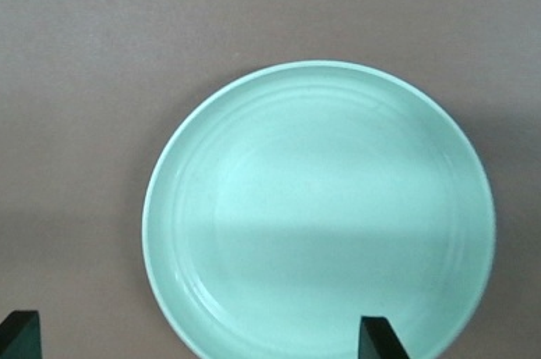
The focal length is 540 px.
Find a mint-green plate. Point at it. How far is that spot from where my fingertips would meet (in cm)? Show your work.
Where the fingertips would meet: pixel (200, 346), depth ≈ 16.4 cm
Mint-green plate: pixel (318, 199), depth ≈ 32.5 cm
Forward = object depth - fingertip depth = 32.5 - 16.4 = 16.1 cm
Right of the fingertips ≈ 6.1 cm
Down from the fingertips ≈ -2.8 cm
Distance = √(forward² + right² + down²) = √(16.1² + 6.1² + (-2.8)²) = 17.4 cm
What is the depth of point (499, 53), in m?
0.314
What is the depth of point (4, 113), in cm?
33.0
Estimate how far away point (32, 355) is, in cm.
14.6
